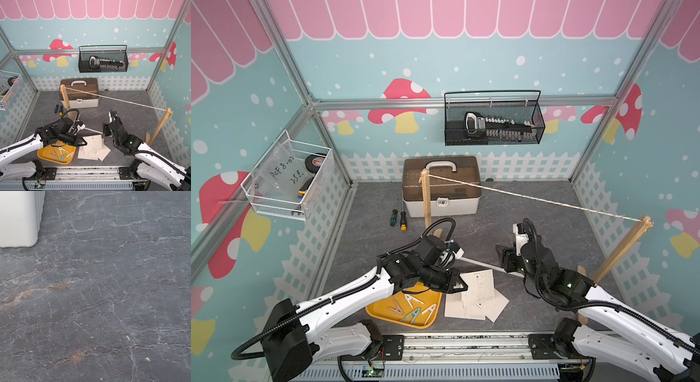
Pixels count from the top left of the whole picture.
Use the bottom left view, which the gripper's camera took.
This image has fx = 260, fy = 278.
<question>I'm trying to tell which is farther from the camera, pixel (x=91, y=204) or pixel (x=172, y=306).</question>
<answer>pixel (x=91, y=204)</answer>
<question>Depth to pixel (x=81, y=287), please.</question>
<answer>14.6 inches</answer>
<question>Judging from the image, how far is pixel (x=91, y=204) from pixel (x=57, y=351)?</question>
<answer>10.1 inches</answer>
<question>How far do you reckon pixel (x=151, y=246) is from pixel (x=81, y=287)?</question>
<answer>4.6 inches</answer>
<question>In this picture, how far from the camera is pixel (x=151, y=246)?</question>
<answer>16.4 inches</answer>
